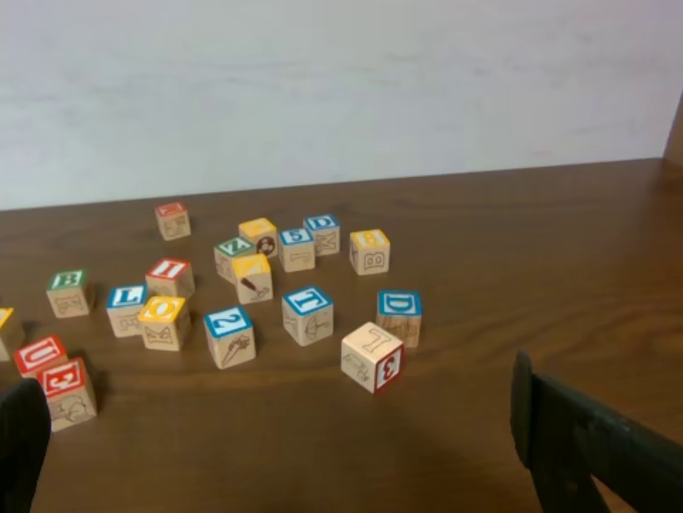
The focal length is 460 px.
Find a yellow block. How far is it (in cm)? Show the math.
Pixel: (162, 307)
Edges: (144, 309), (181, 309)
Apparent size = 181 − 144 = 37 px
Actual size ≈ 2.9 cm
Distance from the camera = focal length × actual size / apparent size = 460 × 2.9 / 37 = 36.1 cm
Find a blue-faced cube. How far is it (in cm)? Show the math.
Pixel: (305, 304)
Edges: (307, 287), (307, 344)
Apparent size = 344 − 287 = 57 px
Actual size ≈ 4.4 cm
Distance from the camera = focal length × actual size / apparent size = 460 × 4.4 / 57 = 35.5 cm
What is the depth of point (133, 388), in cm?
32.7
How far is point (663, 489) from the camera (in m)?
0.061
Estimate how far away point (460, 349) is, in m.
0.340
